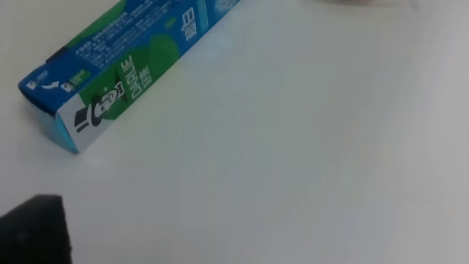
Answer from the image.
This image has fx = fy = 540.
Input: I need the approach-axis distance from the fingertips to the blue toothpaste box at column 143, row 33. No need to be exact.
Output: Around 13 in forward.
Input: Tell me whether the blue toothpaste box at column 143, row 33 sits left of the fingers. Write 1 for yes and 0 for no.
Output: 1
